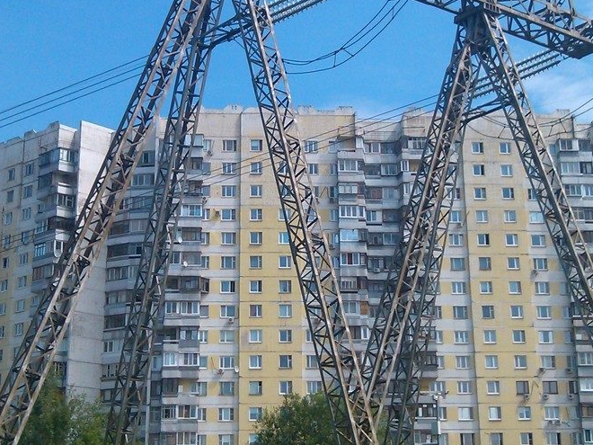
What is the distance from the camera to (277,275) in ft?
253

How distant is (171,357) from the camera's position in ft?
240

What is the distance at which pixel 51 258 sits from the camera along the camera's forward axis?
75.3 metres

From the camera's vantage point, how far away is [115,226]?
77375 millimetres

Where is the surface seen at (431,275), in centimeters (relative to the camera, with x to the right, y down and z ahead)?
(392, 153, 2995)

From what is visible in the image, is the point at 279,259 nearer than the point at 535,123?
No

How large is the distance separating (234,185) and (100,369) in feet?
55.0

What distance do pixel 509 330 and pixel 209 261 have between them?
2287 centimetres

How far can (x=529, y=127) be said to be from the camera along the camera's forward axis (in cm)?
2943

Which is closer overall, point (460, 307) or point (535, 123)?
point (535, 123)

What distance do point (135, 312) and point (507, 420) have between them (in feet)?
179

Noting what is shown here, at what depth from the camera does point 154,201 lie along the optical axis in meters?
26.1

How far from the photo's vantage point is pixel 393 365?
2724 centimetres

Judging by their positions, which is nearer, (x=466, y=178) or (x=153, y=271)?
(x=153, y=271)

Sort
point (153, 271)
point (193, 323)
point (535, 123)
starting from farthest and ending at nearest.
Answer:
point (193, 323)
point (535, 123)
point (153, 271)

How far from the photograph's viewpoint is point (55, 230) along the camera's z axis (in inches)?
2955

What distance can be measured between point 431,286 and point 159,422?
4652 cm

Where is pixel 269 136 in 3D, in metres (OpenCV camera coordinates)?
(-0.62, -2.01, 23.85)

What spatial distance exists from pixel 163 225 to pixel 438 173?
827 cm

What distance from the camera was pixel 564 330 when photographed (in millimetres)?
76933

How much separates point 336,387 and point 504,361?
181 ft

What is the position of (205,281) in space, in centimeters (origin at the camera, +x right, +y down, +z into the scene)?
(-667, 431, 7572)

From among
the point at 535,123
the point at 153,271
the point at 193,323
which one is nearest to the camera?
the point at 153,271
